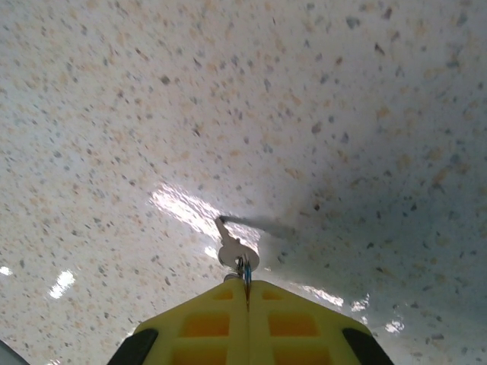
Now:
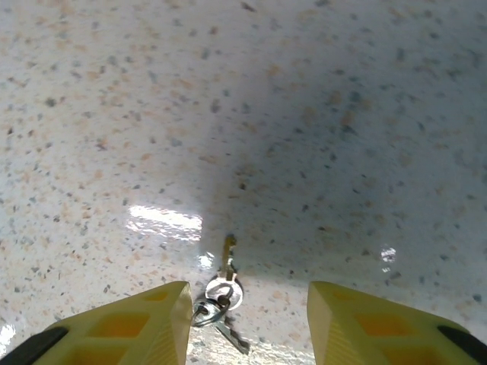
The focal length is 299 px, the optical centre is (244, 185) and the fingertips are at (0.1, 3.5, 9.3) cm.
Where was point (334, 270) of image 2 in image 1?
[377, 311]
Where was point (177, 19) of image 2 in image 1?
[308, 41]
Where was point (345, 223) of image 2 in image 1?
[404, 272]
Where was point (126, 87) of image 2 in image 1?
[239, 87]
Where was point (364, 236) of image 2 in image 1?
[419, 290]
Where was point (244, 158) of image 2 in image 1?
[327, 182]
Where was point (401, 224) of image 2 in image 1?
[460, 290]
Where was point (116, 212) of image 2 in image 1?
[188, 193]
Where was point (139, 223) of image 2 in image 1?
[206, 209]
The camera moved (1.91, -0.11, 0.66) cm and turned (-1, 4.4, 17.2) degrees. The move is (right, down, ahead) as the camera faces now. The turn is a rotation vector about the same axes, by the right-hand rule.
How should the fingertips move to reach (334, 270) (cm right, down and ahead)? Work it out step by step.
Match in image 1: (377, 311)
Lens distortion: small
Corrected for the turn = (377, 311) rotated by (1, -4.4, -17.2) degrees = (379, 261)
Parallax in x = 379 − 334 = 45 px
Pixels from centre = 379 − 244 = 135 px
Depth = (focal length × move right − pixels from centre × move ahead) / parallax = (299 × 1.91 − 135 × 0.66) / 45 = (571.09 − 89.1) / 45 = 481.99 / 45 = 10.7 cm
Right of the camera = (x − centre x) × depth / focal length = (334 − 244) × 10.7 / 299 = 3.2 cm
Down from the camera = (y − centre y) × depth / focal length = (270 − 185) × 10.7 / 299 = 3.0 cm
From the fingertips = (right, down, depth) − fingertips = (3.2, 3.0, 10.7) − (0.1, 3.5, 9.3) = (3.1, -0.5, 1.4) cm
Is that point where the fingertips would close? maybe
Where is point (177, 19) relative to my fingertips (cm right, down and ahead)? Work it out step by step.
Match in image 1: (308, 41)
Lens distortion: small
Corrected for the turn = (308, 41) rotated by (1, -4.4, -17.2) degrees = (239, 27)
Parallax in x = 239 − 177 = 62 px
Pixels from centre = 239 − 244 = -5 px
Depth = (focal length × move right − pixels from centre × move ahead) / parallax = (299 × 1.91 − (-5) × 0.66) / 62 = (571.09 − (-3.3)) / 62 = 574.39 / 62 = 9.3 cm
Right of the camera = (x − centre x) × depth / focal length = (177 − 244) × 9.3 / 299 = -2.1 cm
Down from the camera = (y − centre y) × depth / focal length = (19 − 185) × 9.3 / 299 = -5.2 cm
From the fingertips = (right, down, depth) − fingertips = (-2.1, -5.2, 9.3) − (0.1, 3.5, 9.3) = (-2.2, -8.7, 0.0) cm
Is that point where the fingertips would close? no
